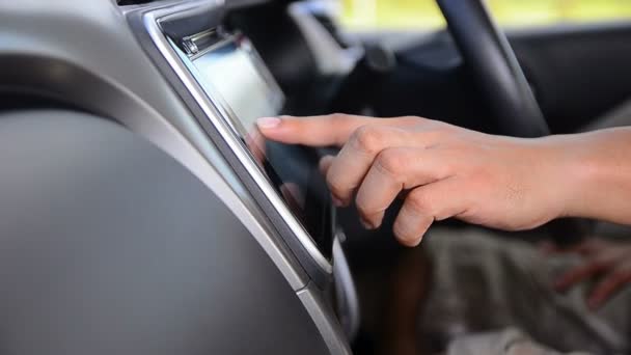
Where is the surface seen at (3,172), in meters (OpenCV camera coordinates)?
(-0.17, 0.00, 0.41)

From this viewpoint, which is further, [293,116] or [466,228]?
[466,228]

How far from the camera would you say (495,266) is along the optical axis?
0.96 m

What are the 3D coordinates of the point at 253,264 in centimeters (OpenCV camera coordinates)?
(-3, 5, 43)

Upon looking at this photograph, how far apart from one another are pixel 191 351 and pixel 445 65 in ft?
1.39

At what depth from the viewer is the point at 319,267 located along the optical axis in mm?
445

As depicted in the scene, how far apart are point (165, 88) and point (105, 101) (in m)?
0.03

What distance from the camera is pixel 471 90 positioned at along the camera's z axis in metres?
0.67

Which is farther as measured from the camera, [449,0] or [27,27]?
[449,0]

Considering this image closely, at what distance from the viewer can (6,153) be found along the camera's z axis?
0.41 m

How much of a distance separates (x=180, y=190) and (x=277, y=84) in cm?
28

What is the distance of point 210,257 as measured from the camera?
0.43 m

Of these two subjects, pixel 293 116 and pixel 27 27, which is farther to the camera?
pixel 293 116

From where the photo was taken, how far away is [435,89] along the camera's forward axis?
3.32 feet

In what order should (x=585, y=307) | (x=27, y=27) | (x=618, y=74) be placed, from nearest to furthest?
1. (x=27, y=27)
2. (x=585, y=307)
3. (x=618, y=74)

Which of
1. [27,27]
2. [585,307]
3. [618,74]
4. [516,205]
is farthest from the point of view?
[618,74]

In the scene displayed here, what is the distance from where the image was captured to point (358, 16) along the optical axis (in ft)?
4.87

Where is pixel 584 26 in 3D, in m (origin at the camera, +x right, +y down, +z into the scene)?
(0.50, -0.28, 1.40)

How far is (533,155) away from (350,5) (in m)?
1.00

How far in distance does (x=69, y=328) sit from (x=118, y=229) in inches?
2.7

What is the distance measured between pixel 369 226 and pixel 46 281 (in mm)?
209

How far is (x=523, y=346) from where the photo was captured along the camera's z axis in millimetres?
676

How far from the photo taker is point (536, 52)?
139 centimetres
